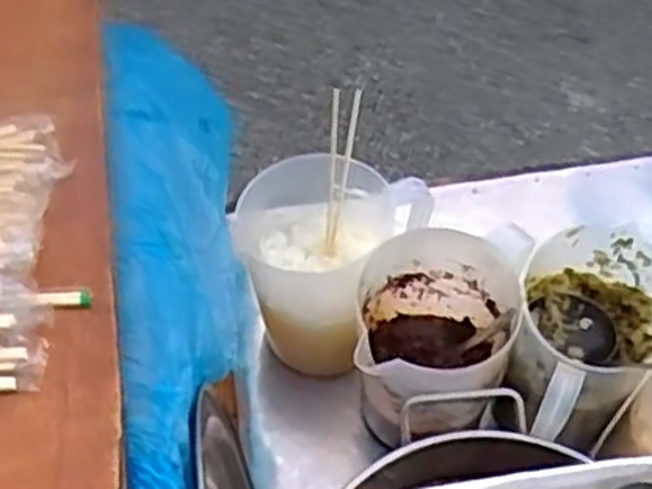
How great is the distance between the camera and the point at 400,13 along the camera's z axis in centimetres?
223.7

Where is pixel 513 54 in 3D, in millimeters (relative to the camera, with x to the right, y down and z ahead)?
(444, -451, 2149)

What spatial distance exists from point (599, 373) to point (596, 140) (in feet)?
4.354

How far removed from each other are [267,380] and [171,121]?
0.299m

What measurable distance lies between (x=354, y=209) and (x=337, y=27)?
4.737 ft

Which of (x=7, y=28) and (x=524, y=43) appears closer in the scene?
(x=7, y=28)

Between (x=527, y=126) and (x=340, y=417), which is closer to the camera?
(x=340, y=417)

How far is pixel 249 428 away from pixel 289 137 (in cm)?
99.3

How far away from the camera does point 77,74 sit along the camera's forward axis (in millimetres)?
694

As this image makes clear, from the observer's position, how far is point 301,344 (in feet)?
2.821

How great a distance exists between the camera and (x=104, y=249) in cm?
61.6

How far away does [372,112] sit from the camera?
6.731 ft

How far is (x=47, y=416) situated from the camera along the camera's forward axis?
0.545 metres

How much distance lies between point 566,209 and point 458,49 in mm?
1130

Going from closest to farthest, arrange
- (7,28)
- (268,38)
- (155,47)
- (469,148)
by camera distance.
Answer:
1. (7,28)
2. (155,47)
3. (469,148)
4. (268,38)

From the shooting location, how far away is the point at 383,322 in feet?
2.846

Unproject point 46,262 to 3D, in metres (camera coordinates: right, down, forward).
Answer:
(-0.182, 0.012, 0.590)

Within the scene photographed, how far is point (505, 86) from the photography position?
6.758 feet

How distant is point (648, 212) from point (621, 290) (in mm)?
315

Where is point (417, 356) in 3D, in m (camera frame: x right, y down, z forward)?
(0.086, 0.105, 0.853)

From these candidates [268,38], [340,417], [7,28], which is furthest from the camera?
[268,38]

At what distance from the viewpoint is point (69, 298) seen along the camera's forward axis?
58.2 cm

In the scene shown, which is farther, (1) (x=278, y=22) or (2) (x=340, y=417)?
(1) (x=278, y=22)
